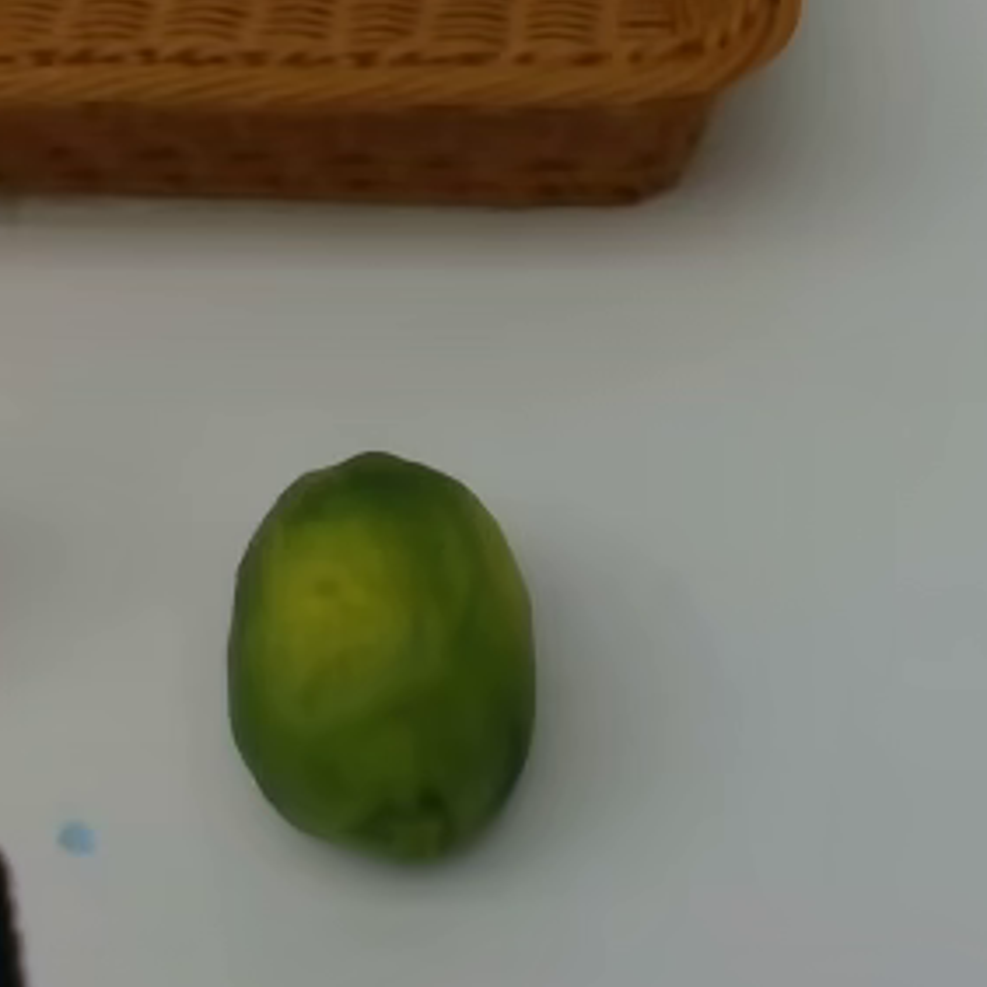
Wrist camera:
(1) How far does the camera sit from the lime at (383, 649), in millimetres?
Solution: About 385 mm
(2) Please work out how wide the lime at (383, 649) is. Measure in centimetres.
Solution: About 6 cm
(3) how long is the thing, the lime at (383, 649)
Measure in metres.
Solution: About 0.08 m
